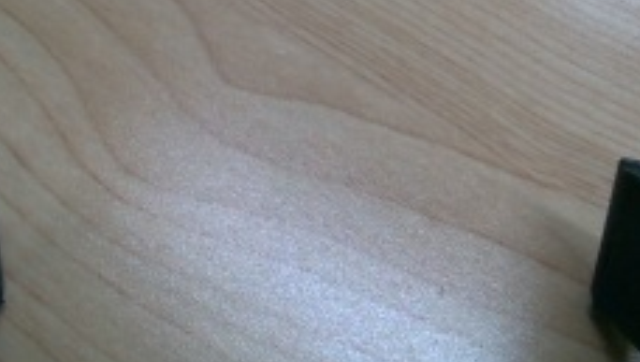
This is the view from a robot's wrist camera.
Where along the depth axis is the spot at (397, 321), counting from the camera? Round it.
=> The distance from the camera to the spot at (397, 321) is 10 centimeters.
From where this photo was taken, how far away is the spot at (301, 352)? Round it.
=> The image puts the spot at (301, 352) at a depth of 10 centimeters.
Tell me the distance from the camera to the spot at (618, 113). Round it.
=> From the lens, the spot at (618, 113) is about 12 centimeters away.
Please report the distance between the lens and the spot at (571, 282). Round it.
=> From the viewpoint of this photo, the spot at (571, 282) is 11 centimeters away.
